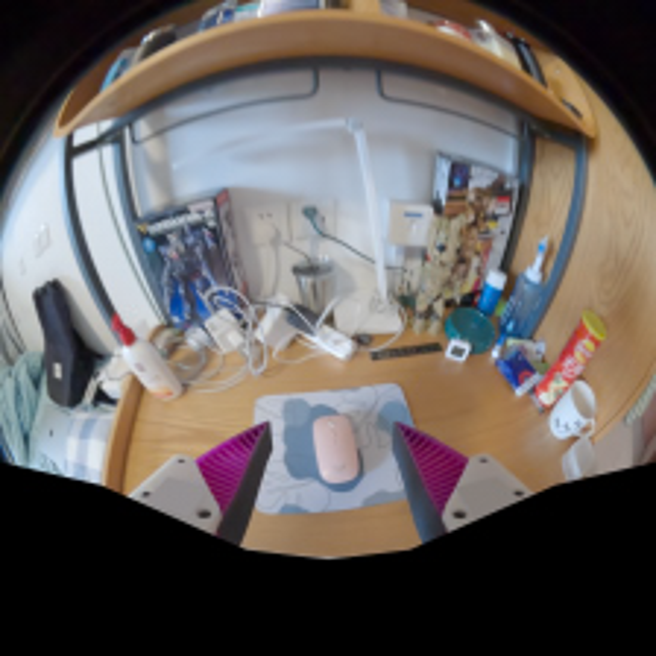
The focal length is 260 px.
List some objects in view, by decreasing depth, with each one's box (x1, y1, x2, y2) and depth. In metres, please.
white desk lamp: [173, 117, 401, 334], 0.567 m
teal bowl: [445, 308, 495, 354], 0.518 m
white power strip: [305, 325, 357, 360], 0.481 m
robot model box: [138, 190, 249, 331], 0.427 m
blue snack bag: [495, 348, 542, 395], 0.421 m
white bottle: [111, 313, 182, 401], 0.349 m
pink computer mouse: [313, 416, 360, 483], 0.328 m
grey mouse pad: [255, 384, 413, 515], 0.326 m

